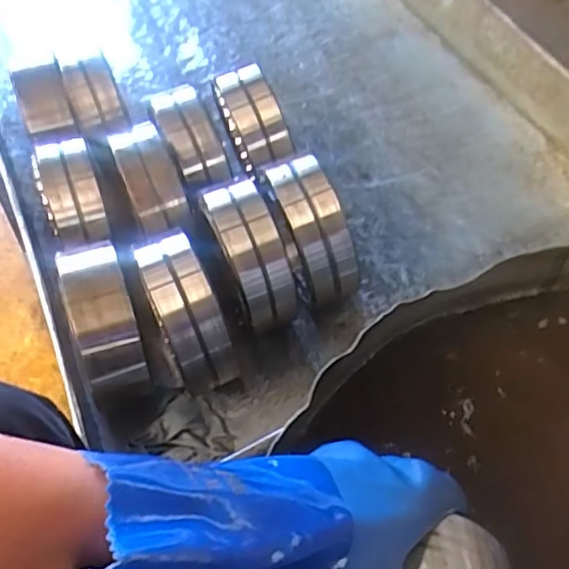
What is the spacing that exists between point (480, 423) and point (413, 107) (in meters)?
0.585

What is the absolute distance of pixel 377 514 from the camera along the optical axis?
324 mm

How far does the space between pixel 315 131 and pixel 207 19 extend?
31.1 centimetres

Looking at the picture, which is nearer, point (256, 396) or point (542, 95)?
point (256, 396)

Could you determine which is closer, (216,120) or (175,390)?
(175,390)

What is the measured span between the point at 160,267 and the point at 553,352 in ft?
1.241

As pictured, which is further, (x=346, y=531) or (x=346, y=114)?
(x=346, y=114)

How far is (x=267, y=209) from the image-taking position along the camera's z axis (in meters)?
0.685

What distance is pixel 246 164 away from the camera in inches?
29.53

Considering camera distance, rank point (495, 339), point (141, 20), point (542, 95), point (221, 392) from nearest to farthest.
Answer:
point (495, 339) → point (221, 392) → point (542, 95) → point (141, 20)

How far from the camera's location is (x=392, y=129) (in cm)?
91.3

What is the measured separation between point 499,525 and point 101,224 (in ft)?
1.681

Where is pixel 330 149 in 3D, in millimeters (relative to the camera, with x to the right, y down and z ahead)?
(67, -194, 905)

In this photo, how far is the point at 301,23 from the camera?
1051 mm

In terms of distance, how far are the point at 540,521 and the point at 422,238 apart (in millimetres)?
437

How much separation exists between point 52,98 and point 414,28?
1.883ft

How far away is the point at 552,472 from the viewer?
1.476 ft

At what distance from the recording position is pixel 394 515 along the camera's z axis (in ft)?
1.071

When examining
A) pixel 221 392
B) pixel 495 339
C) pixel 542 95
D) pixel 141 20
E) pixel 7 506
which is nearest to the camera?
pixel 7 506

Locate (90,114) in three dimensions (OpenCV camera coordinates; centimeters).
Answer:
(-24.8, -21.8, 80.7)

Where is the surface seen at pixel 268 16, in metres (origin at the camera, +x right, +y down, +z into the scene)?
(-0.028, -0.450, 1.063)

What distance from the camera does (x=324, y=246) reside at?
0.685 metres

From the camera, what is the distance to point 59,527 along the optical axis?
0.283 m
